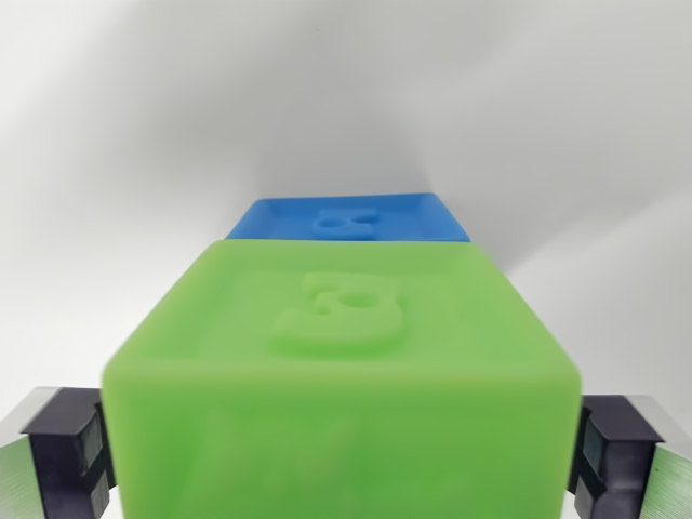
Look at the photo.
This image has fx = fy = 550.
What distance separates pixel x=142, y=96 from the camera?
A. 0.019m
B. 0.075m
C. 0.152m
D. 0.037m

C

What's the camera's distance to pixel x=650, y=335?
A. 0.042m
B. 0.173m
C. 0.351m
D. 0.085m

B

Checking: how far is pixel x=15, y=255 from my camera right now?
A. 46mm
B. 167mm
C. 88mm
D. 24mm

B

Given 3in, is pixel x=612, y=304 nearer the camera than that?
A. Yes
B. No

B

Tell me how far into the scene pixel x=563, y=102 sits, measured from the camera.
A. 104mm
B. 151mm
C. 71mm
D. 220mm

B

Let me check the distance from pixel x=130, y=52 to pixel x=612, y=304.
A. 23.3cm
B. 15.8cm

B

